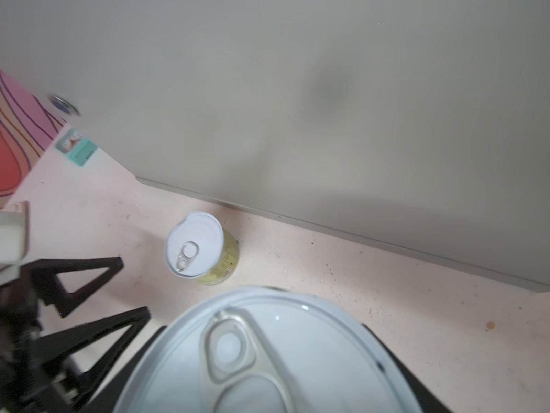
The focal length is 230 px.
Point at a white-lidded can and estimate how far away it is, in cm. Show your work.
Pixel: (201, 251)
Opposite edges: (176, 226), (225, 278)
Size in pixels = sqrt((225 - 176)^2 + (278 - 226)^2) = 71 px
Real size ≈ 8.7 cm
Depth = focal length * real size / size in pixels = 230 * 8.7 / 71 = 28.2 cm
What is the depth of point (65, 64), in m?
0.176
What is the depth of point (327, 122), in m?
0.135
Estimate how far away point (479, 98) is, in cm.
9.5
